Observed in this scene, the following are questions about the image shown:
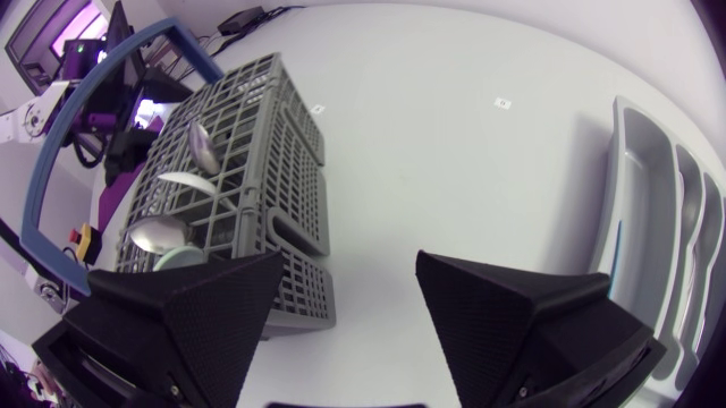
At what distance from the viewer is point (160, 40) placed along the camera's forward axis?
2.809 ft

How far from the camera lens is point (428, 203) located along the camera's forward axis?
217mm

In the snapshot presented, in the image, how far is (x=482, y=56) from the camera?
0.982 feet

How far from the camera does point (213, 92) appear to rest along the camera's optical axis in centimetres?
20.2

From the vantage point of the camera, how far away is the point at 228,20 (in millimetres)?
787

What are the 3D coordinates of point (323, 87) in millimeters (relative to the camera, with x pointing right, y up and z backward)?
(-42, 152, -356)

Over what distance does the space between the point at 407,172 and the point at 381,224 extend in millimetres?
57

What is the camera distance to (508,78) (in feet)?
0.864

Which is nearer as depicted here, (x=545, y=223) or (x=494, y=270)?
(x=494, y=270)

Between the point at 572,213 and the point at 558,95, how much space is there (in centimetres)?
16.4

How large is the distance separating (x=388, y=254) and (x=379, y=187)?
6.6 cm

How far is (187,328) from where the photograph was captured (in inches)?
1.75

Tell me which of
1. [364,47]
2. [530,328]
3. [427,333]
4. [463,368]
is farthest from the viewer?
[364,47]

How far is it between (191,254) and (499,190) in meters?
0.232

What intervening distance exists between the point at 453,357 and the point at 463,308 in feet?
0.071

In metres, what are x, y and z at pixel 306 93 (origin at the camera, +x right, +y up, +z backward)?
(-0.068, 0.146, -0.363)

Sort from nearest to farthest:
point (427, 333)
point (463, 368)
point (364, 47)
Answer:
point (463, 368) → point (427, 333) → point (364, 47)

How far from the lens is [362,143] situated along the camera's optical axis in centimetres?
27.5

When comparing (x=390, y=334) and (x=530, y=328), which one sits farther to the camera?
(x=390, y=334)

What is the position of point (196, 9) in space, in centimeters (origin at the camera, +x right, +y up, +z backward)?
(-99.6, 116.2, -111.4)

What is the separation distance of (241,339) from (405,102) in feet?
0.945

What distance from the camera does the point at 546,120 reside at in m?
0.217

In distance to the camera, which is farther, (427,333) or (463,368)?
(427,333)
